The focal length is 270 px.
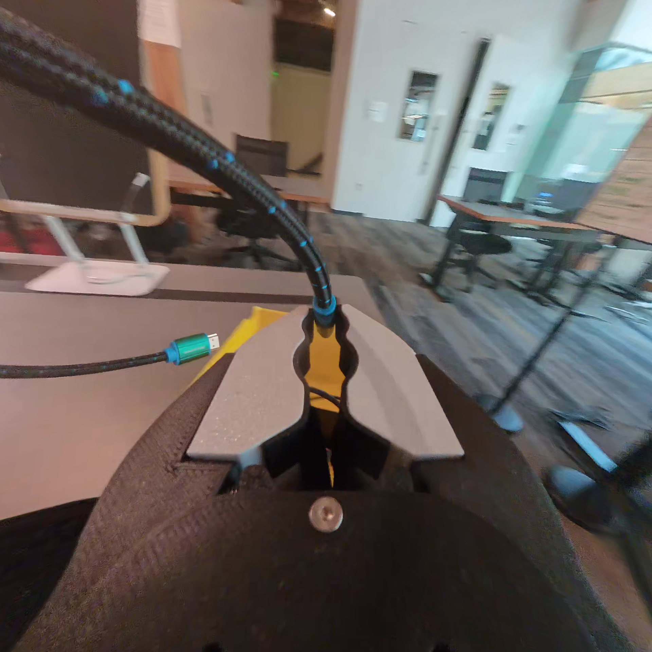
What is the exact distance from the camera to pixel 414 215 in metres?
4.850

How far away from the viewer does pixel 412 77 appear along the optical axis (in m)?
3.761

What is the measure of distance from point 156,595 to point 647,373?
114.23 inches

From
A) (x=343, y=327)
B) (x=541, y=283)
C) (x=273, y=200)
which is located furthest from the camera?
(x=541, y=283)

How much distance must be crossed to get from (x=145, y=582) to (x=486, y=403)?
5.467ft

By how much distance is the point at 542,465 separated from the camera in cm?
120.2

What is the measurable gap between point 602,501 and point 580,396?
0.735 meters

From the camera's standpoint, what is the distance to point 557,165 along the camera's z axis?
413.3cm

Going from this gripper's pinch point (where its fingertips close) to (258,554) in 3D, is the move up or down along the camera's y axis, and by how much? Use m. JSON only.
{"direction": "down", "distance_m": 0.046}

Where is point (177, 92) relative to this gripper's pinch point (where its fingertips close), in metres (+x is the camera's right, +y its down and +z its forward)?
(-1.162, -1.825, 2.000)

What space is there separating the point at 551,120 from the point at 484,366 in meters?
4.805

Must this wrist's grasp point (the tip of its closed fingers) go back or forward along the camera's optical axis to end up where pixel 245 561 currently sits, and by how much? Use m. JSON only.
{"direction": "back", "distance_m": 0.101}

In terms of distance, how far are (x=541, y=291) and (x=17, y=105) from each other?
3457 millimetres

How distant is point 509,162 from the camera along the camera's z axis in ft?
14.884

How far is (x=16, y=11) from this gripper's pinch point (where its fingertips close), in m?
0.765

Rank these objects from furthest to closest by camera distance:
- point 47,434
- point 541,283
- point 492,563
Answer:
1. point 541,283
2. point 47,434
3. point 492,563

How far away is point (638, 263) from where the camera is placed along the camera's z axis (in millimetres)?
3273

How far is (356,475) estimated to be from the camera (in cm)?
27.8

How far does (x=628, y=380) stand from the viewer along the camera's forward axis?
178.6 cm

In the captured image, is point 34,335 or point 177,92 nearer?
point 34,335

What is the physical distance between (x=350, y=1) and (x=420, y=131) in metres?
1.873

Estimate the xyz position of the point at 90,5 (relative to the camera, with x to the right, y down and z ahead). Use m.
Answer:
(-0.387, -0.525, 0.449)

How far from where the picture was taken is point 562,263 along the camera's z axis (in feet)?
8.401

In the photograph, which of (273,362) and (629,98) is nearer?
(273,362)

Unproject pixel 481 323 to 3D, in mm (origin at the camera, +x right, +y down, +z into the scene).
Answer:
(1236, -20, 2182)

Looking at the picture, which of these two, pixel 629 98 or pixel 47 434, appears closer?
pixel 47 434

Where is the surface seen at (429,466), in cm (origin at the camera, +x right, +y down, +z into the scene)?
(2.4, 3.2, 6.2)
